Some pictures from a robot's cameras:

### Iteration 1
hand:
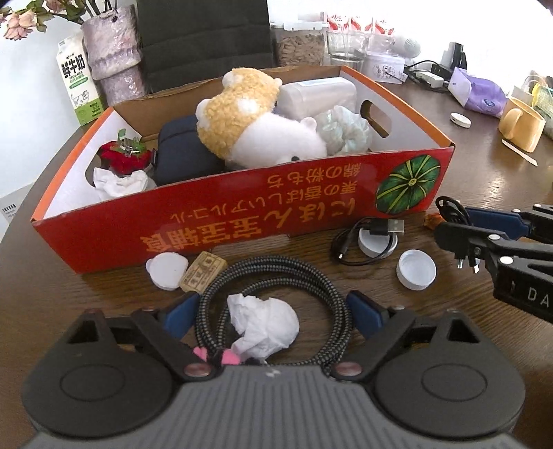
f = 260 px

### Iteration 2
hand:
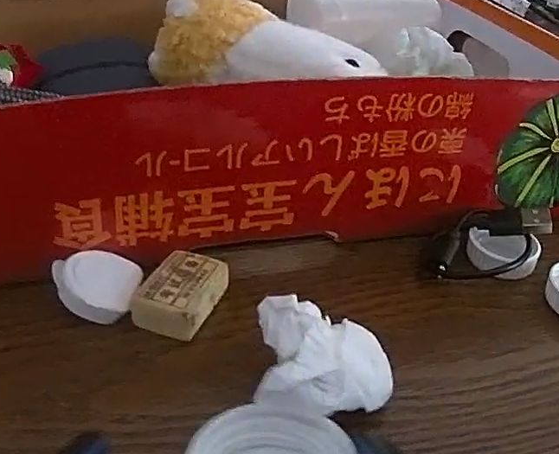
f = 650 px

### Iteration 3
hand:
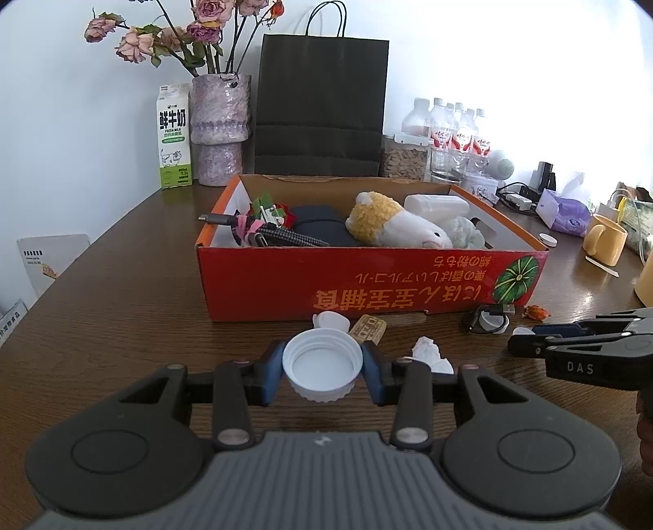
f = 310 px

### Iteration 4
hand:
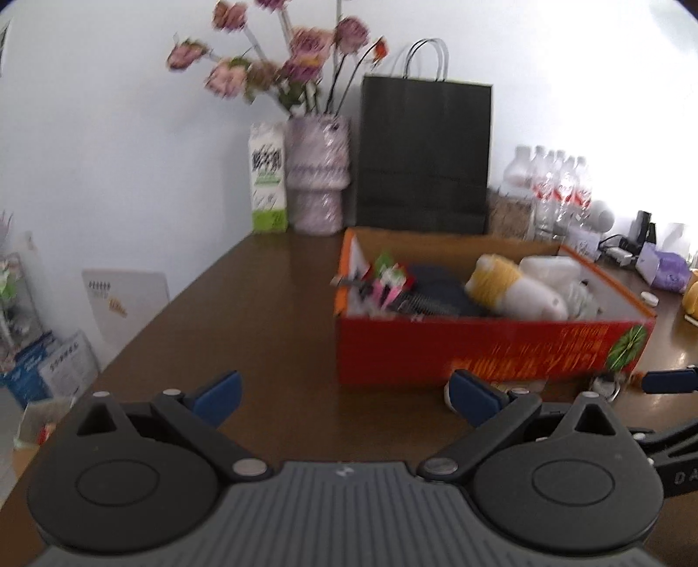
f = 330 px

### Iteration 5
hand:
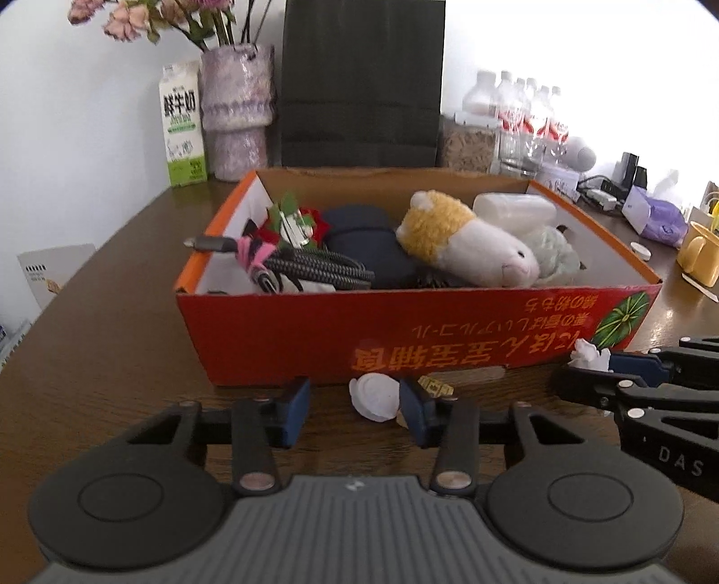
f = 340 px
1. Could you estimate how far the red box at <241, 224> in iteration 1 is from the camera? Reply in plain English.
It's roughly 0.174 meters from the lens.
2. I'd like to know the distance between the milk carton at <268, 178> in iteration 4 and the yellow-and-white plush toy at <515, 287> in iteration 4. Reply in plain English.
approx 0.520 meters
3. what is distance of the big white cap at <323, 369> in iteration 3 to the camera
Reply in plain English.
That's 0.140 meters.
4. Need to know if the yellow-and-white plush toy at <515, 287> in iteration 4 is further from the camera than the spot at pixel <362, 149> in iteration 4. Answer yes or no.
No
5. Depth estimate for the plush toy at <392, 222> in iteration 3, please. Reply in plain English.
The depth is 0.313 meters.
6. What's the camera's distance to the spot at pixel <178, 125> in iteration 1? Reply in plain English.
I'd say 0.275 meters.
